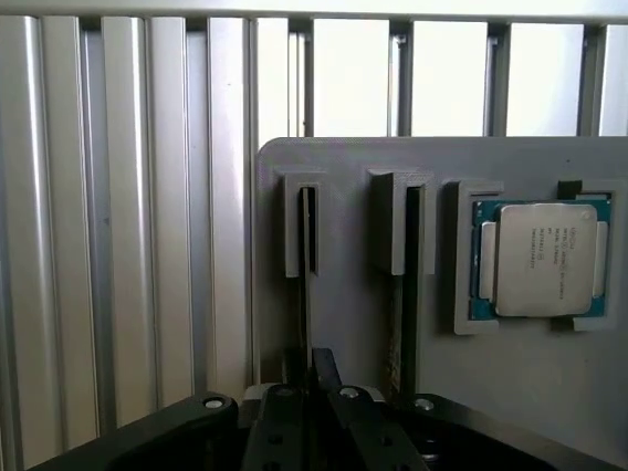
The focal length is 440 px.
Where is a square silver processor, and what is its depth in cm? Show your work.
Location: (545, 238)
Edges: (543, 316), (548, 203)
Size in the image = √((548 - 543)² + (316 - 203)²) = 113 px
True size ≈ 4.2 cm
Depth = focal length · true size / size in the image = 440 · 4.2 / 113 = 16.4 cm
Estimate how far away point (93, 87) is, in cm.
17.0
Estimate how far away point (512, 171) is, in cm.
16.9
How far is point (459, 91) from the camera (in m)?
0.174
